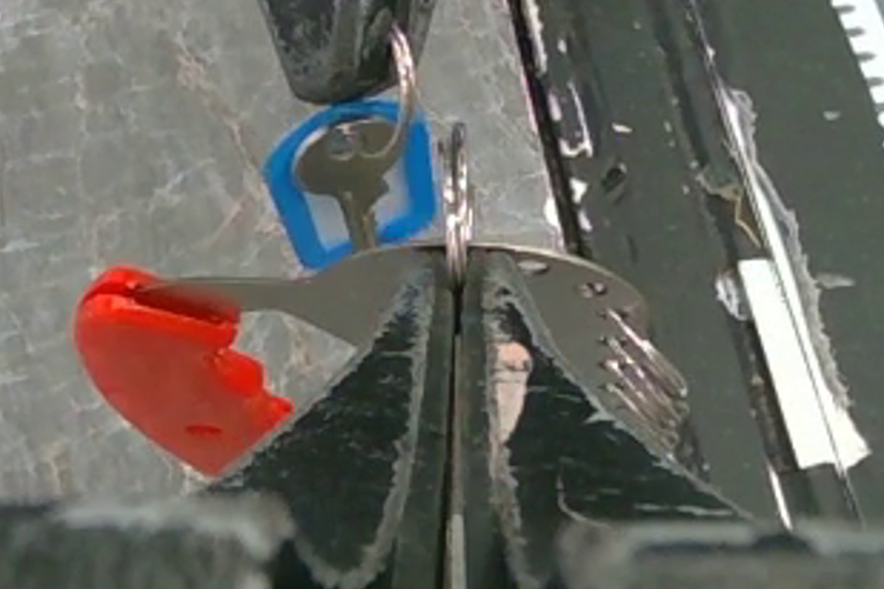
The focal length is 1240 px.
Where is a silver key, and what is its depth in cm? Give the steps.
Position in the image: (341, 164)
Opposite edges: (296, 166), (388, 187)
Size in pixels = sqrt((388 - 296)^2 + (187 - 166)^2) = 94 px
True size: about 1.2 cm
Depth = focal length * true size / size in pixels = 1240 * 1.2 / 94 = 15.8 cm
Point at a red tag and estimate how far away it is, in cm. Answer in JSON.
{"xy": [173, 373], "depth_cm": 17.7}
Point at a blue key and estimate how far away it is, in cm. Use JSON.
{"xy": [407, 207], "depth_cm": 16.4}
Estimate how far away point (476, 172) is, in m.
0.430
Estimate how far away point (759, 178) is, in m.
0.422
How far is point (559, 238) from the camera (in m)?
0.417
